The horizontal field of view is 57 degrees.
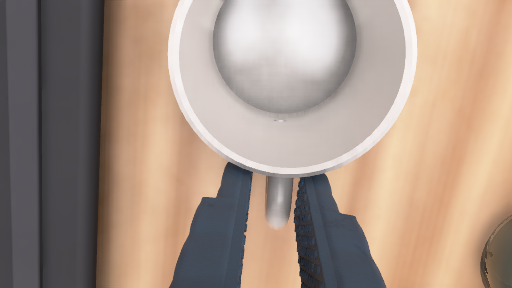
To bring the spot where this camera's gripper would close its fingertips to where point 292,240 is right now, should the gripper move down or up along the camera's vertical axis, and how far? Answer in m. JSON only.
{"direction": "down", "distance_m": 0.040}

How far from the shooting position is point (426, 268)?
299 mm

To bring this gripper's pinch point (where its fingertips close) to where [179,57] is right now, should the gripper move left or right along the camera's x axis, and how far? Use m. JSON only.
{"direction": "left", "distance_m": 0.036}

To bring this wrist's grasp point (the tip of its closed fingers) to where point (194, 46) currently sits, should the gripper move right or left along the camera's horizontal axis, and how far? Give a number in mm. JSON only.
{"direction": "left", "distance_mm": 34}

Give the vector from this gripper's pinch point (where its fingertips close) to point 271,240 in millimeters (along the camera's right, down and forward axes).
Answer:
(2, 40, 89)

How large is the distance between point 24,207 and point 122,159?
0.193 feet

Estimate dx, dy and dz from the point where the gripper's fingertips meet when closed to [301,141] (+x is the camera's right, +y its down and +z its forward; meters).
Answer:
(0.013, -0.021, 0.007)

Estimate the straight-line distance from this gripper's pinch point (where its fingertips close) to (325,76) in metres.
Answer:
0.085

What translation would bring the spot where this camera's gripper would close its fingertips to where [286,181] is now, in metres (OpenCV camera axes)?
(0.005, -0.005, -0.011)

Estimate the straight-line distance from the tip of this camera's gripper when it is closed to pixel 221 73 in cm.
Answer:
8.5

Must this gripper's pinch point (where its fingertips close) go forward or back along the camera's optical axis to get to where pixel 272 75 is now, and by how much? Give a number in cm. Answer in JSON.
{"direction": "forward", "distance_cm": 5.5}

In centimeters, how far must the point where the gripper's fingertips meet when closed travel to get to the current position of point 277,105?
7.3

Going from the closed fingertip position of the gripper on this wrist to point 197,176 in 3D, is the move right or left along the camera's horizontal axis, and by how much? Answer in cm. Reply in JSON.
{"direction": "left", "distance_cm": 4.3}

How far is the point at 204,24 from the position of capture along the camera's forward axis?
0.220 m

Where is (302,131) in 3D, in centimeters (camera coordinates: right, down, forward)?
(2.3, -0.6, 22.9)

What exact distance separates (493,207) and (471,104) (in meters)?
0.067

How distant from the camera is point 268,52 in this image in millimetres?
258

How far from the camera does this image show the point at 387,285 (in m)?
0.303

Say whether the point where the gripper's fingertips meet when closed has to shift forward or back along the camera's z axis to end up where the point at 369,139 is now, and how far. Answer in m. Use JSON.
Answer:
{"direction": "back", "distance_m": 0.029}

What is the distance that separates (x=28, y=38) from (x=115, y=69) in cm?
5.1
